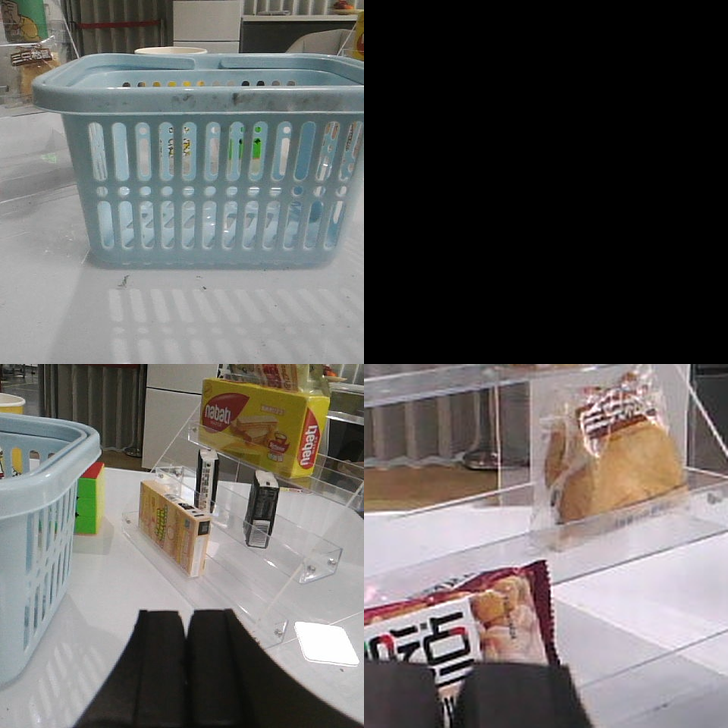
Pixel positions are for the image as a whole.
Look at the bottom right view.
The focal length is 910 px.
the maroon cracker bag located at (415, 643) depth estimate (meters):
0.371
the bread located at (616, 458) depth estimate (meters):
0.500
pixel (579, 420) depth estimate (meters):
0.484
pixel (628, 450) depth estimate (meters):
0.503
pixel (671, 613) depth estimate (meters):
0.680
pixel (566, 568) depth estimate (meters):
0.477
